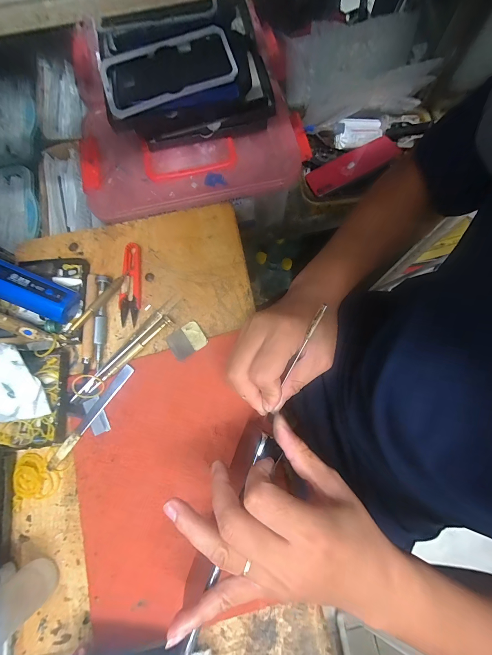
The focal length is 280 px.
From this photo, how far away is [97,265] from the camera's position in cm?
34.8

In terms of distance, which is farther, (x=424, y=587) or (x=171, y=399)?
(x=171, y=399)

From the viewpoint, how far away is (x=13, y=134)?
50.9 cm

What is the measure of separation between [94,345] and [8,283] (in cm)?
10.1

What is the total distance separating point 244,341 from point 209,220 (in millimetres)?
193

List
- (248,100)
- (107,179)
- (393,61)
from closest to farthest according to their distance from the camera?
(248,100)
(107,179)
(393,61)

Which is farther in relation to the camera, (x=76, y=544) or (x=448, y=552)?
(x=448, y=552)

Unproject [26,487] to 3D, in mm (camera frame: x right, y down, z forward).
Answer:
(-222, 162, 289)

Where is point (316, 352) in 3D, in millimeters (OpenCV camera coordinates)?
(63, 22, 252)

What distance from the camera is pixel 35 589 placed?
255 mm

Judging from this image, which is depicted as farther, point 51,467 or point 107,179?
point 107,179

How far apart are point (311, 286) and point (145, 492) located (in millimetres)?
265

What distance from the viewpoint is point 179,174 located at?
410 millimetres

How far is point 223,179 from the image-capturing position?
413 mm

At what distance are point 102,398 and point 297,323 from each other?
0.225 m

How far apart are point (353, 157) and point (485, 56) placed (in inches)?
9.79

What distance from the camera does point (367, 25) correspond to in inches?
17.68

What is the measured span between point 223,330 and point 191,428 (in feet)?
0.365

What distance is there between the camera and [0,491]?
277 mm

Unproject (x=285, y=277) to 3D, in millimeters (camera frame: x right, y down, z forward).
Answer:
(117, -149, 846)

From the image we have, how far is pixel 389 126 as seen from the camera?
0.485 meters

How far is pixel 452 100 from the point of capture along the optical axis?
1.699 ft

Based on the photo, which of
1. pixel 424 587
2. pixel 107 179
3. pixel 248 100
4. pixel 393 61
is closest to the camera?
pixel 424 587
